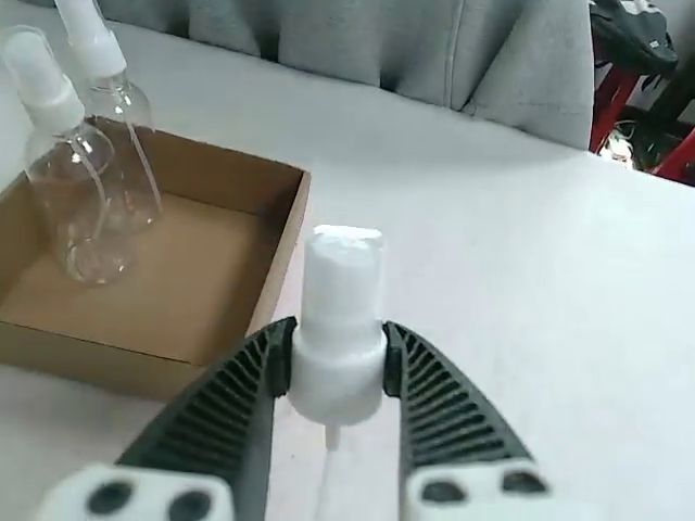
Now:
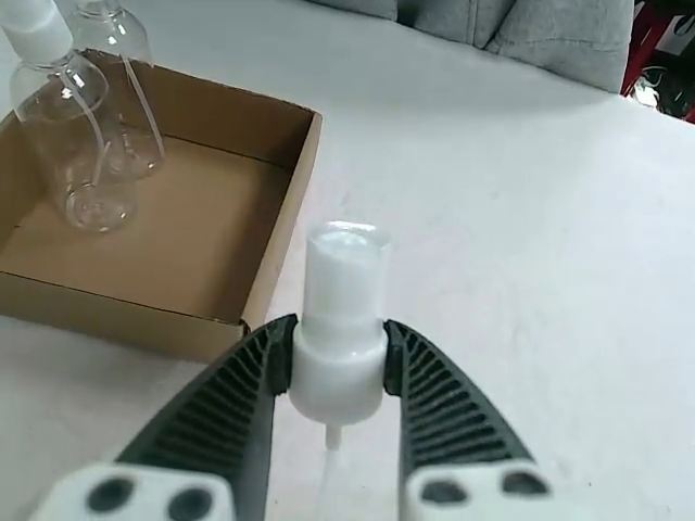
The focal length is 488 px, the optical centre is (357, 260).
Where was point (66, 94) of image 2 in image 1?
[76, 159]
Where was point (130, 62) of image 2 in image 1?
[134, 128]
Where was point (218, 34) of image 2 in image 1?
[214, 98]
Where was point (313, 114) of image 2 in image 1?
[302, 172]
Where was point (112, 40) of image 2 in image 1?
[118, 110]
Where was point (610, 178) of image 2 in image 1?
[582, 228]
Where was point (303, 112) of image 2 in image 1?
[293, 170]
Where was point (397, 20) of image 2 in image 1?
[380, 85]
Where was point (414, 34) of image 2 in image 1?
[395, 98]
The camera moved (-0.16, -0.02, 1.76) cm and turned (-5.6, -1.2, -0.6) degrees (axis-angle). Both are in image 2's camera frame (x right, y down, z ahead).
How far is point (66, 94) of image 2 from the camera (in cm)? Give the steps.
Same point in image 1: (76, 159)
Lens distortion: small
Corrected for the turn = (76, 159) rotated by (5.6, 1.2, 0.6) degrees = (84, 107)
Shift in x = 84 - 66 = 18 px
Pixels from centre = 84 - 357 = -273 px
Depth = (focal length * move right - pixels from centre * move ahead) / shift = (488 * (-0.16) - (-273) * 1.76) / 18 = (-78.08 - (-480.48)) / 18 = 402.4 / 18 = 22.4 cm
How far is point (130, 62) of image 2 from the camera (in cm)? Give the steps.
Same point in image 1: (134, 128)
Lens distortion: small
Corrected for the turn = (134, 128) rotated by (5.6, 1.2, 0.6) degrees = (141, 74)
Shift in y = 74 - 62 = 12 px
Pixels from centre = 74 - 260 = -186 px
Depth = (focal length * move down - pixels from centre * move ahead) / shift = (488 * (-0.02) - (-186) * 1.76) / 12 = (-9.76 - (-327.36)) / 12 = 317.6 / 12 = 26.5 cm
